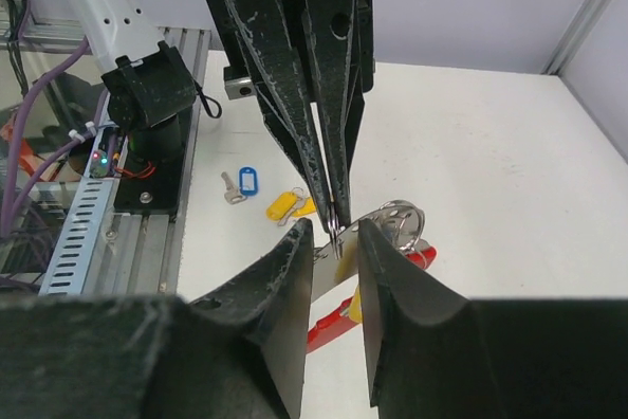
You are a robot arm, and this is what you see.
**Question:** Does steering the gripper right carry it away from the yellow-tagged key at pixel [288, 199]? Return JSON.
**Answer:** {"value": true}

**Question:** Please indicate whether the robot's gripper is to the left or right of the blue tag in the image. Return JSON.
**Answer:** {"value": "right"}

